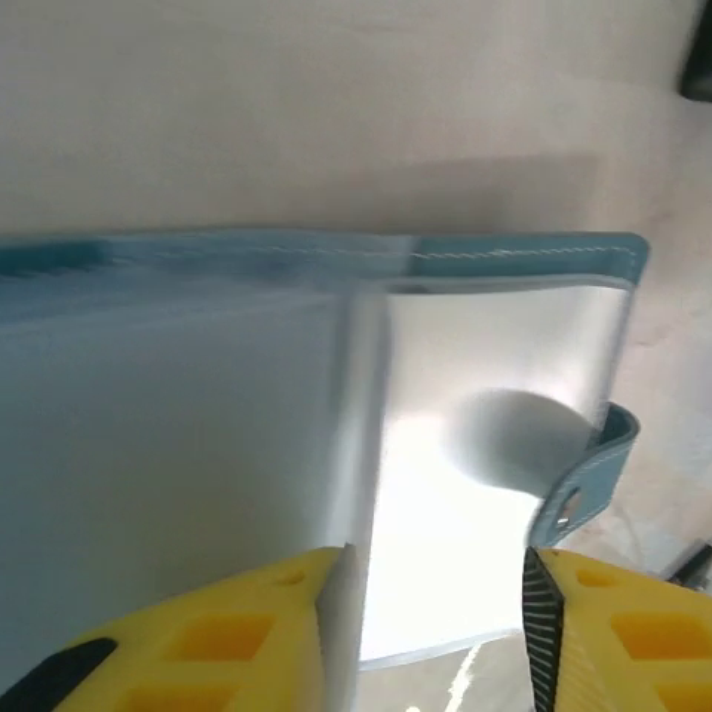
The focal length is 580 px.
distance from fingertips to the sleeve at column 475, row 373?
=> 3.5 centimetres.
